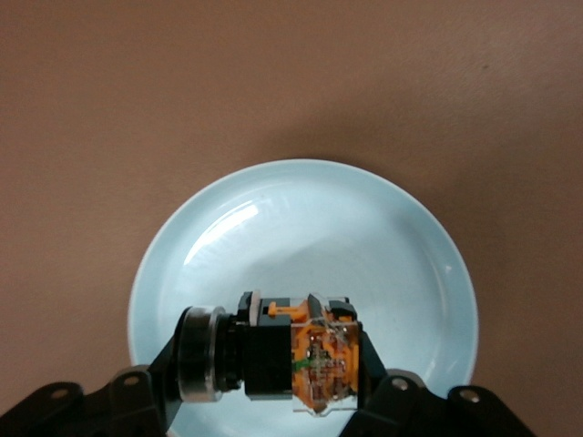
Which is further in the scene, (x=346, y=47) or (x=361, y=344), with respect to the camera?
(x=346, y=47)

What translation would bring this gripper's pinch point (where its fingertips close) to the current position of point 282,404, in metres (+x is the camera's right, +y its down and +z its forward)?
(0.004, 0.045, 0.042)

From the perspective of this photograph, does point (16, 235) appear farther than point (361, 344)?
Yes

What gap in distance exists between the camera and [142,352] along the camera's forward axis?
0.19m

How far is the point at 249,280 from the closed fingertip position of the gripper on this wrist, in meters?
0.05

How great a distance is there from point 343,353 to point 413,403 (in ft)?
0.09

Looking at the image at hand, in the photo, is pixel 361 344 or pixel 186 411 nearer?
pixel 361 344

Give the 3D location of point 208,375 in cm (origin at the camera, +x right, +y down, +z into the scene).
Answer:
(-2.9, 5.1, 11.8)

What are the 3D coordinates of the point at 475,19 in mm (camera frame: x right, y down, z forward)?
(97, -109, 187)

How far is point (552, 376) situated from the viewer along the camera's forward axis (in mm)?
207

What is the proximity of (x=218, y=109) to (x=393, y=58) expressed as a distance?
0.10 meters

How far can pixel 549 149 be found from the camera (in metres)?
0.19

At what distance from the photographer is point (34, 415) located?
0.09 metres

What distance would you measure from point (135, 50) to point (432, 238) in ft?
0.62

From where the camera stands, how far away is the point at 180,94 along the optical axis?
0.637 ft

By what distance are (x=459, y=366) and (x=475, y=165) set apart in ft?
0.36

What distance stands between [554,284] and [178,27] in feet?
0.84

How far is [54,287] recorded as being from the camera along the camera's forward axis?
207 millimetres

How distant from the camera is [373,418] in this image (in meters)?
0.09

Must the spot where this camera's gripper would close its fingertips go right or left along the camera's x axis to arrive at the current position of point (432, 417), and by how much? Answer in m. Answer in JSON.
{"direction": "right", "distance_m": 0.051}

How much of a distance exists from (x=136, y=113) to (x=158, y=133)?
1.6 centimetres

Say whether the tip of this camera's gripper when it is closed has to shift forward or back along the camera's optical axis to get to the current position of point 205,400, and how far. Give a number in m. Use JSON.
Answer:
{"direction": "back", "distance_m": 0.043}

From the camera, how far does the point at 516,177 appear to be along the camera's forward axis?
196mm

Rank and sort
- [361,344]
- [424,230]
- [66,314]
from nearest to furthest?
[361,344], [424,230], [66,314]

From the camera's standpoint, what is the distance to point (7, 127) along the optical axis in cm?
19.8

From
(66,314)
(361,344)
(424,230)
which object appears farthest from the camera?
(66,314)

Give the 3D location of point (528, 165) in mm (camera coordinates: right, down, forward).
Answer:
(130, -32, 195)
